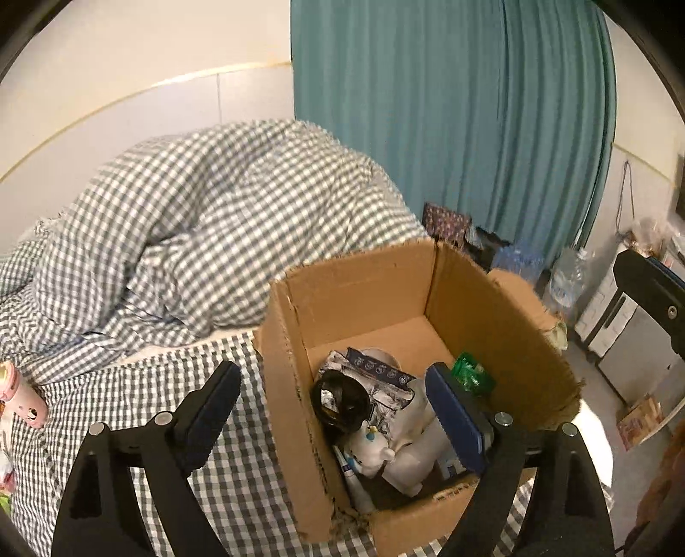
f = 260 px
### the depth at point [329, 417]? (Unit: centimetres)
24.7 cm

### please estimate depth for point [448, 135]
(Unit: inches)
55.7 in

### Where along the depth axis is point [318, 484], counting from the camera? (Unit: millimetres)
145 mm

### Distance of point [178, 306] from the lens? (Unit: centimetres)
36.5 cm

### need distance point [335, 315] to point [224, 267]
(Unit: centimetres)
17.3 cm

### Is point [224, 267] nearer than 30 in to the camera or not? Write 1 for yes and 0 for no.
1

